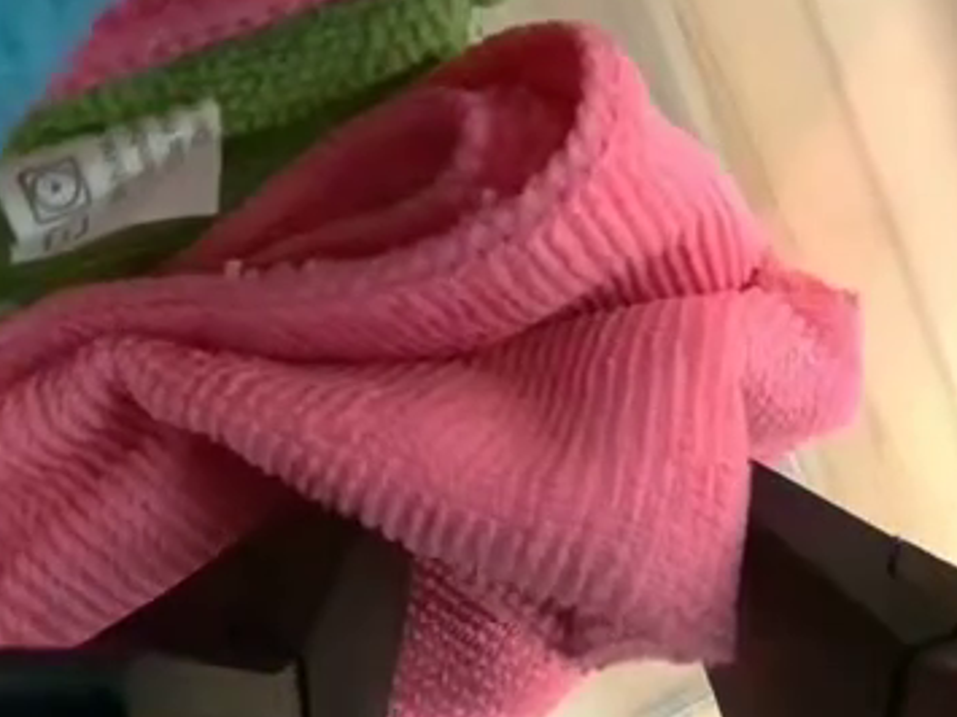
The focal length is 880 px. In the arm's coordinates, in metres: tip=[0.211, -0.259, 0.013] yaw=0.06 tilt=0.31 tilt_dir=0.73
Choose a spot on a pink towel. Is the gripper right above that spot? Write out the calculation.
Pink towel: at (421, 389)
Where the gripper would land: (557, 464)
Error right in the image: about -0.020 m
Error up in the image: about 0.015 m
Image right, in the arm's axes = (cos(yaw), sin(yaw)) = (cos(0.06), sin(0.06)) = (0.998, 0.060)
Image up, in the arm's axes = (-sin(yaw), cos(yaw)) = (-0.060, 0.998)
Move = error right * image right + error up * image up = -0.020 * (0.998, 0.060) + 0.015 * (-0.060, 0.998) = (-0.021, 0.014) m
Target = tip + move = (0.211, -0.259) + (-0.021, 0.014) = (0.190, -0.245) m
Length of the move = sqrt((-0.021)^2 + 0.014^2) = 0.025 m
Lined up (within 0.02 m)? 0.025 >= 0.02, so no
